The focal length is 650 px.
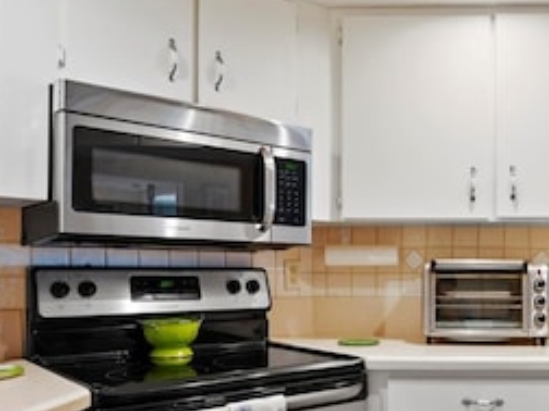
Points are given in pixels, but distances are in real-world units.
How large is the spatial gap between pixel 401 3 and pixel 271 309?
1255 mm

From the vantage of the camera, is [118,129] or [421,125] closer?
[118,129]

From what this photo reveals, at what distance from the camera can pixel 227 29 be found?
2.27 metres

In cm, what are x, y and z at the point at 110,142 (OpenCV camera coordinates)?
(-43, -17, 198)

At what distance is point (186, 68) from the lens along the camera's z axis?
7.16 feet

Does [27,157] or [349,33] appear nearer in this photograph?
[27,157]

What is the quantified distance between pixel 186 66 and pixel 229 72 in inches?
5.7

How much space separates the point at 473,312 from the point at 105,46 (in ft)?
4.83

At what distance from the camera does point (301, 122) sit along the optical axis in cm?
240

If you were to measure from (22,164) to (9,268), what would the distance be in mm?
378

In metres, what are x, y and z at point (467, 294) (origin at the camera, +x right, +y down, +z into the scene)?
(0.71, 0.33, 2.31)

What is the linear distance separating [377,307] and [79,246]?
3.61 feet

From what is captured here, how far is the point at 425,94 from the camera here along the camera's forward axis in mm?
2360

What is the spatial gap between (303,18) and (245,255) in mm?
901

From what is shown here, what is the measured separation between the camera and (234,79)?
2.26m

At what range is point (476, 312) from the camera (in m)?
2.29

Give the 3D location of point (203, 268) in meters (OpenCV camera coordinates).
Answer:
(-0.23, 0.23, 2.41)

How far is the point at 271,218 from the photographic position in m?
2.17

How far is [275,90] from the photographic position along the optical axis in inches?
91.7

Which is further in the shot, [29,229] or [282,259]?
[282,259]

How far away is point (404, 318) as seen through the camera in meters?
2.56
